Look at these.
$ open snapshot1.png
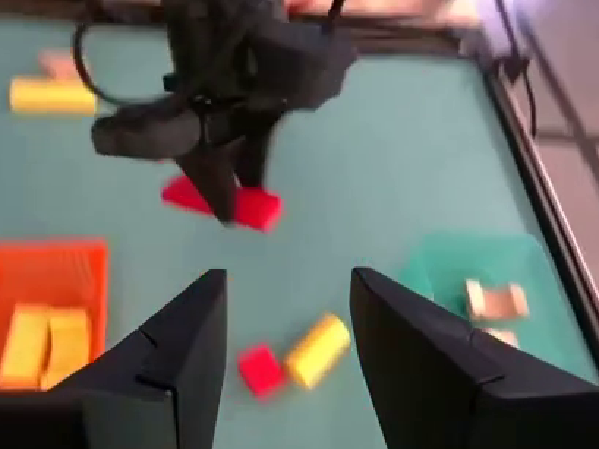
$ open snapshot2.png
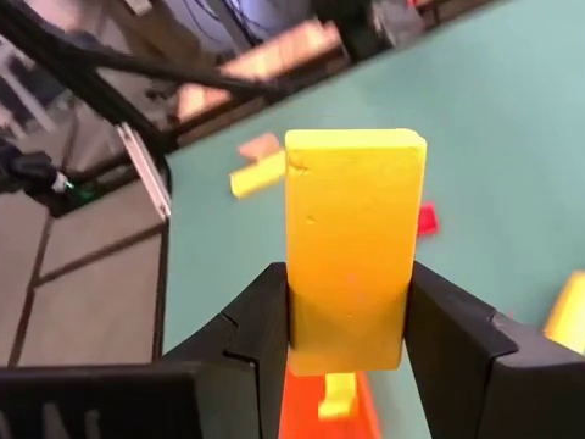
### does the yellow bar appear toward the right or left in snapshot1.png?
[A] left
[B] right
[A] left

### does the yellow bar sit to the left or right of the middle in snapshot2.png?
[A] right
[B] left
[A] right

